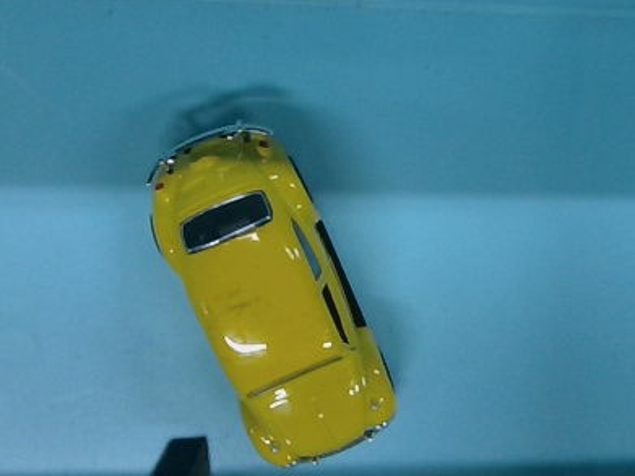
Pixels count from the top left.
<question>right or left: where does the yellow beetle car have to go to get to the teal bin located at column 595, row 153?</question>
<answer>right</answer>
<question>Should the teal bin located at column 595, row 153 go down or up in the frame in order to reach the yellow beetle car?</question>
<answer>down</answer>
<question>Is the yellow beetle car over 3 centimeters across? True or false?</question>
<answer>true</answer>
